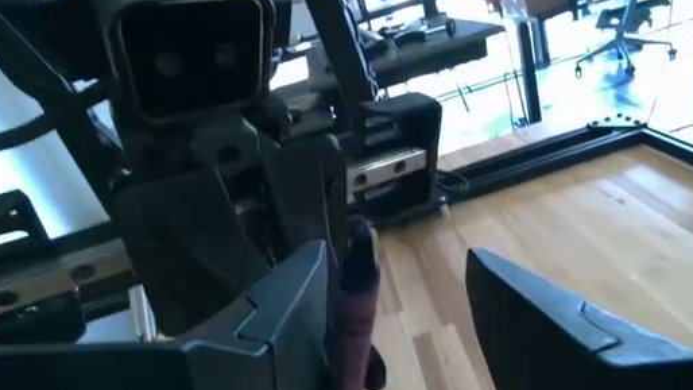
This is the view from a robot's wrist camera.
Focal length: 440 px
### Report the depth value at the surface at (405, 335). (Unit: m) Digits only.
0.447

### Guess how far the surface at (562, 217) is from the lens. (Unit: m) Digits only.
0.529

### Give me the depth of the surface at (550, 378). (Unit: m) Digits only.
0.068

### Tell me how far into the scene the surface at (293, 350) sits, measured from the camera. (Unit: m) Digits only.
0.072

### I want to know how far the surface at (499, 170) is from the camera. (Unit: m) Digits only.
0.656

### farther from camera: the surface at (581, 33) or the surface at (690, 18)?
surface at (581, 33)

